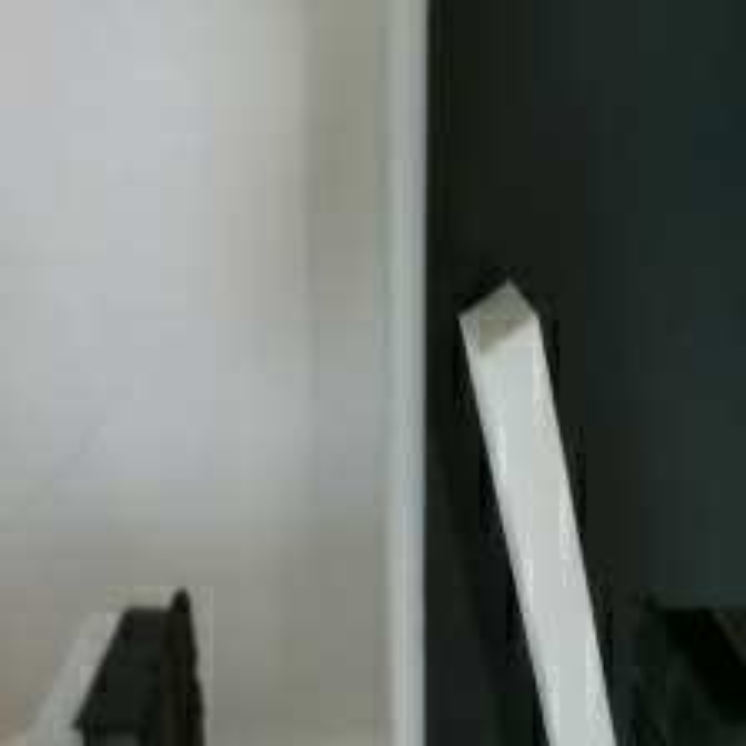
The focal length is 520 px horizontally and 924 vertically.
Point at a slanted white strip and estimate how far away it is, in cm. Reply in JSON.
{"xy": [504, 331], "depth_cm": 17.7}
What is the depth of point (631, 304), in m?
0.21
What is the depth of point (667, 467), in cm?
21.8
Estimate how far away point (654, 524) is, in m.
0.22
